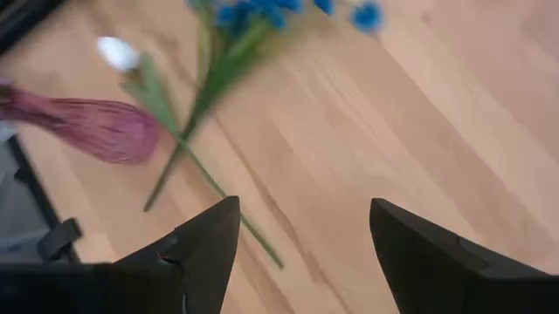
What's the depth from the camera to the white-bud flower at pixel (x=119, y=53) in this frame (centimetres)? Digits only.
31.0

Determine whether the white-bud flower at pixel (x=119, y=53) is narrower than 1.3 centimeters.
No

